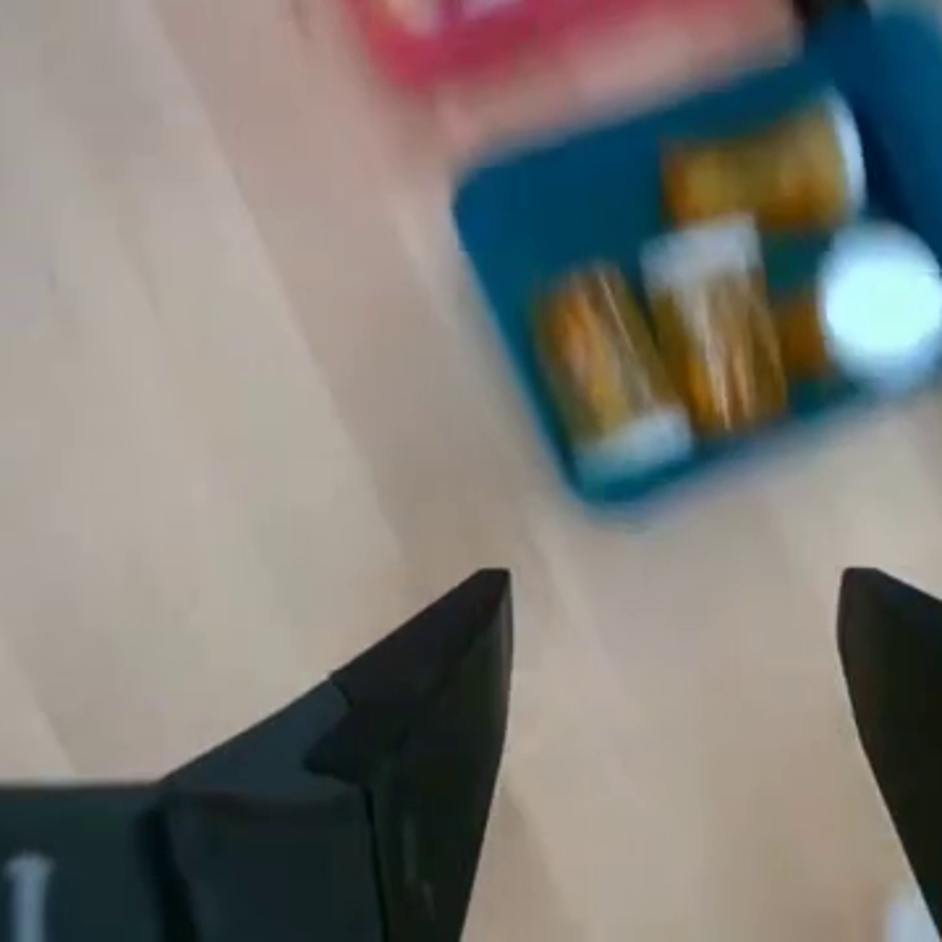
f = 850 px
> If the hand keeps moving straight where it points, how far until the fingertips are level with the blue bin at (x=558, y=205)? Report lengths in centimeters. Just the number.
23.2
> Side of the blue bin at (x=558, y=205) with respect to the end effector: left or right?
left
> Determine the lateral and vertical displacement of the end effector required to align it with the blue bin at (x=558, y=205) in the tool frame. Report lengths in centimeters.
left: 2.0 and up: 3.8
